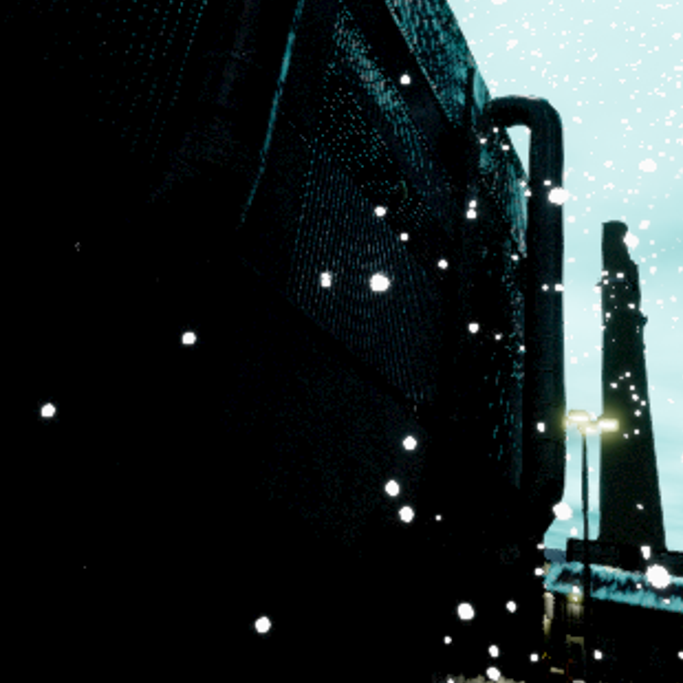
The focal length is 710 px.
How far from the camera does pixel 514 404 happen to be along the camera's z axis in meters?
21.4

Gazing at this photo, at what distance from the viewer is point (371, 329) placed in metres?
12.7

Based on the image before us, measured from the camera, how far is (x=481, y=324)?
61.5 ft

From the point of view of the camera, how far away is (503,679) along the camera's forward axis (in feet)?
62.5

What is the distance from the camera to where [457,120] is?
17652 millimetres

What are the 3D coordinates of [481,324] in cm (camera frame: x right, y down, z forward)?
(358, -61, 1875)

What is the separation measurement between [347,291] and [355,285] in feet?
1.20

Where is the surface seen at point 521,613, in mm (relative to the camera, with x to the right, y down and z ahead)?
(4685, 6889, 20808)

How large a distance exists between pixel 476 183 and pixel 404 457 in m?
7.96

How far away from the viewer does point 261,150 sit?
611 cm

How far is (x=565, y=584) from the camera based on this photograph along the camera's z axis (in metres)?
62.9

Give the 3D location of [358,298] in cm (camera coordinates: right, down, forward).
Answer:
(27, -84, 1223)

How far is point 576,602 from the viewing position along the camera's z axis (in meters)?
66.4

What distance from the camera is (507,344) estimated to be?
67.1 ft
